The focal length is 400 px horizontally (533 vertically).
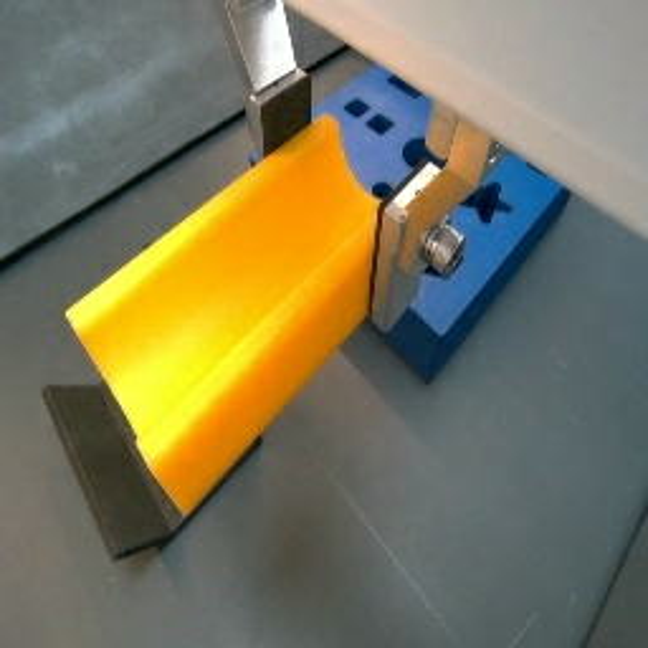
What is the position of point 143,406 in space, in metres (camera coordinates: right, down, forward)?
(-0.050, 0.018, 0.114)

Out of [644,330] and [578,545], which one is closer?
[578,545]

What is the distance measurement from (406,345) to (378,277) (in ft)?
0.620

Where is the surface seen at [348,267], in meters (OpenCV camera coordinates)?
(0.011, -0.014, 0.133)

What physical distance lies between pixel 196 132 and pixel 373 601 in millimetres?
414

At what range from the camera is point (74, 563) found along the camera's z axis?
0.262 m

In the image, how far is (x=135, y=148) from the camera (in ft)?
1.436

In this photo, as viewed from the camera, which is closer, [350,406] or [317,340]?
[317,340]

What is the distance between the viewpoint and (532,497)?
27.2 centimetres

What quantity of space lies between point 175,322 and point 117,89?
1.335 feet

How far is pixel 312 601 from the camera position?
247mm

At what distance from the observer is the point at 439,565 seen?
0.834 ft

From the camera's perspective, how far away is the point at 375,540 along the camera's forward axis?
26.3 cm

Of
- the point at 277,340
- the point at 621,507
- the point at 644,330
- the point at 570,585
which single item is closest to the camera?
the point at 277,340

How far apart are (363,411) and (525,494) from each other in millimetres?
121

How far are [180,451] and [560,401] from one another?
30.1cm

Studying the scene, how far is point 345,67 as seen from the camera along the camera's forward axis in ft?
1.791

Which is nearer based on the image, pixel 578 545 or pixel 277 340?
pixel 277 340

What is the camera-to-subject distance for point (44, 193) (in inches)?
15.72

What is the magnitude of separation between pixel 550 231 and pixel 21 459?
0.488 meters

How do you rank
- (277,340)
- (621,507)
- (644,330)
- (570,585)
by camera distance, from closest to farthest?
(277,340) < (570,585) < (621,507) < (644,330)

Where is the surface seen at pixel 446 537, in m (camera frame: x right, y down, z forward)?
(0.087, 0.107, 0.262)

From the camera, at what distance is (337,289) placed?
0.132 meters
